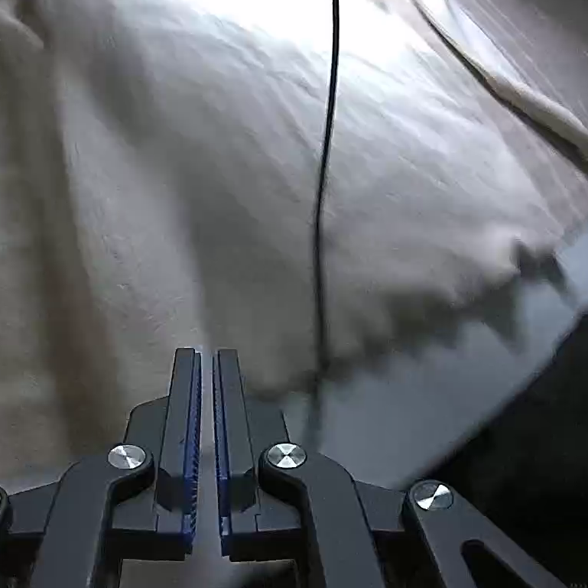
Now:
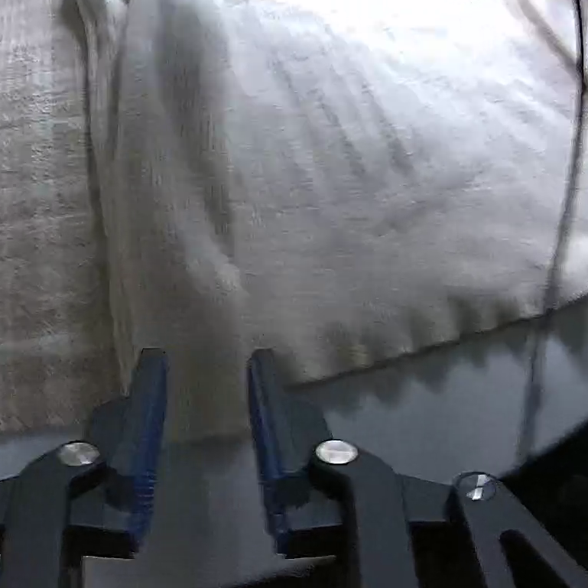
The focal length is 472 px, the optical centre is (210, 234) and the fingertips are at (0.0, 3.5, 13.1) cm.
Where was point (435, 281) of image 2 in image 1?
[370, 284]
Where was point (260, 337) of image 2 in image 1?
[224, 350]
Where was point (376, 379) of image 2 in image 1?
[326, 381]
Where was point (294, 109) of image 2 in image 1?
[223, 139]
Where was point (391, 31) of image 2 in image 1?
[302, 57]
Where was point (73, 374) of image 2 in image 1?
[49, 417]
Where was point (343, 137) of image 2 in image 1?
[270, 162]
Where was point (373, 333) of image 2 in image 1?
[320, 338]
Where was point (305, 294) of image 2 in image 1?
[258, 310]
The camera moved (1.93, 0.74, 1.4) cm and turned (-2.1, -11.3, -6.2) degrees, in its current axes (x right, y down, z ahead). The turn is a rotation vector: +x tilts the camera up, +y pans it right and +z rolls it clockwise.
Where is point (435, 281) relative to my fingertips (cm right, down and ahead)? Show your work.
Same point in image 1: (370, 284)
Lens distortion: too large to triangulate
Estimated depth ≈ 20.3 cm
Right of the camera ≈ 10.6 cm
Down from the camera ≈ 2.2 cm
From the fingertips = (right, down, depth) − fingertips = (10.6, 2.2, 20.3) − (0.0, 3.5, 13.1) = (10.6, -1.3, 7.2) cm
Would closing now pinch that exact spot? no
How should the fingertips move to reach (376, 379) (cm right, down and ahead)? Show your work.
Same point in image 1: (326, 381)
Lens distortion: too large to triangulate
Estimated depth ≈ 18.6 cm
Right of the camera ≈ 7.1 cm
Down from the camera ≈ 6.2 cm
From the fingertips = (right, down, depth) − fingertips = (7.1, 6.2, 18.6) − (0.0, 3.5, 13.1) = (7.1, 2.7, 5.5) cm
Would closing now pinch that exact spot? no
